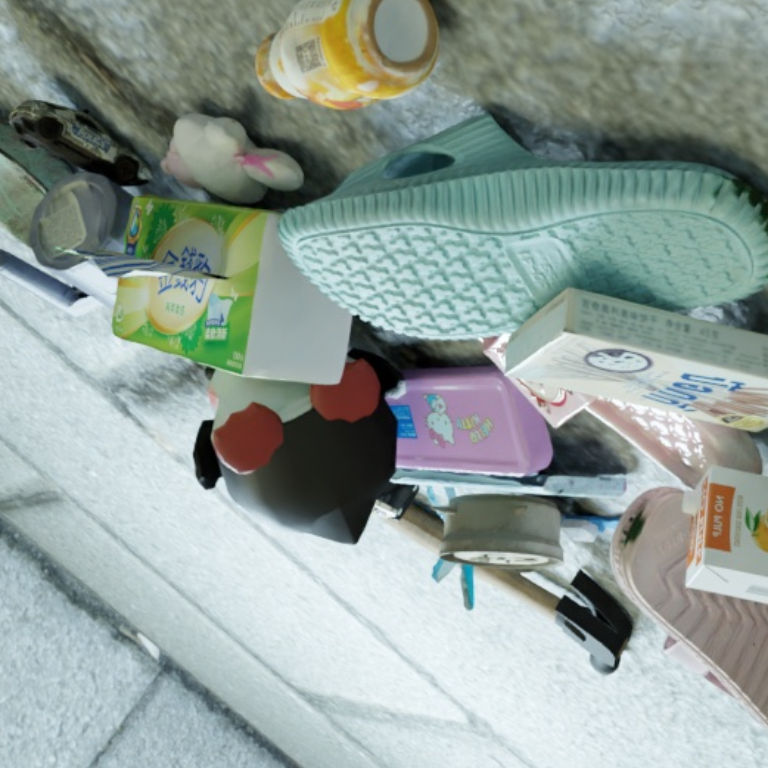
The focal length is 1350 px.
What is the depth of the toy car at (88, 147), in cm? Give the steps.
Edge pixels: (13, 108), (151, 178)
Physical size ≈ 11.4 cm
Size in the image = √((151 - 13)² + (178 - 108)²) = 155 px
Depth = focal length × physical size / size in the image = 1350 × 11.4 / 155 = 99.3 cm
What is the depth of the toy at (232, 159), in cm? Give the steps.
Edge pixels: (170, 138), (301, 186)
Physical size ≈ 9.0 cm
Size in the image = √((301 - 170)² + (186 - 138)²) = 140 px
Depth = focal length × physical size / size in the image = 1350 × 9.0 / 140 = 86.8 cm
